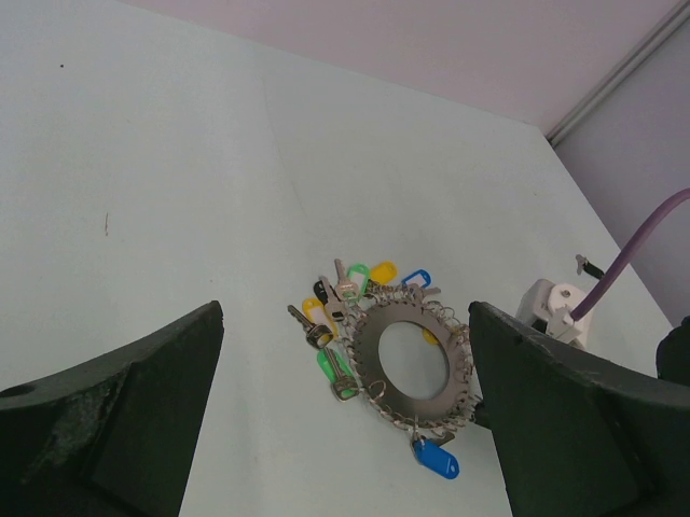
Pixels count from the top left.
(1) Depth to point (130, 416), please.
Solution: The distance between the lens and point (130, 416) is 3.5 in.
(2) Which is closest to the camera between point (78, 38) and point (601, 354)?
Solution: Comparing point (78, 38) and point (601, 354), the smaller distance from the camera belongs to point (78, 38).
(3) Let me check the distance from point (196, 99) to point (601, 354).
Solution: The vector from point (196, 99) to point (601, 354) has a length of 25.3 in.
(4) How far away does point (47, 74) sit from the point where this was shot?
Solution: Point (47, 74) sits 17.3 in from the camera.
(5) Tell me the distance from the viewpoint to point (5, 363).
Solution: From the look of it, point (5, 363) is 11.2 in from the camera.
